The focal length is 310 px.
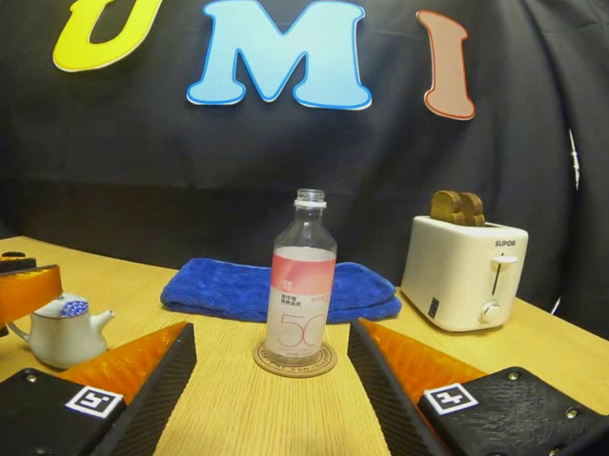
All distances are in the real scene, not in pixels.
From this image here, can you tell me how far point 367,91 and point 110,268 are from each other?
0.658m

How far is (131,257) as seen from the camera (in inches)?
22.88

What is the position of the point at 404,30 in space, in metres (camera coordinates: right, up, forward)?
(0.249, 0.497, 0.527)

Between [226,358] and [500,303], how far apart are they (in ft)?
1.172

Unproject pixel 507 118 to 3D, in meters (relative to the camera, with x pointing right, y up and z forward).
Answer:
(0.502, 0.275, 0.566)

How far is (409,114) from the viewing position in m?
0.555

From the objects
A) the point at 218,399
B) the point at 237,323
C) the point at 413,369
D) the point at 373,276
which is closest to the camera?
the point at 413,369

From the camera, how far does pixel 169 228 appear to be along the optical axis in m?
0.571

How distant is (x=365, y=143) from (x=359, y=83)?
0.143 meters

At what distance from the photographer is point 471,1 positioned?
51.7cm

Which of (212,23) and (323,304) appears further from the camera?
(212,23)

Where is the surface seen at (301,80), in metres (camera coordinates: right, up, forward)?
(0.001, 0.329, 0.534)

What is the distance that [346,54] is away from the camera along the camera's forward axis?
529 millimetres

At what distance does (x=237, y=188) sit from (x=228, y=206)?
0.042 m

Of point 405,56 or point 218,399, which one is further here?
point 405,56

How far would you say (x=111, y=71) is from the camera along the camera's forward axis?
0.498 m

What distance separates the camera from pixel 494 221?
60.4 cm

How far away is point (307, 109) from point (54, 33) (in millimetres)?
757

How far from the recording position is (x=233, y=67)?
51.9 cm

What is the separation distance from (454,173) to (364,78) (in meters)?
0.292

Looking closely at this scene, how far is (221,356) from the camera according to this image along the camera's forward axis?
0.972ft

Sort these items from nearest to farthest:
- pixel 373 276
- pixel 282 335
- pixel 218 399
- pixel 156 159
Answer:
1. pixel 218 399
2. pixel 282 335
3. pixel 373 276
4. pixel 156 159

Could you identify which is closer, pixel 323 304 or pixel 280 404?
pixel 280 404
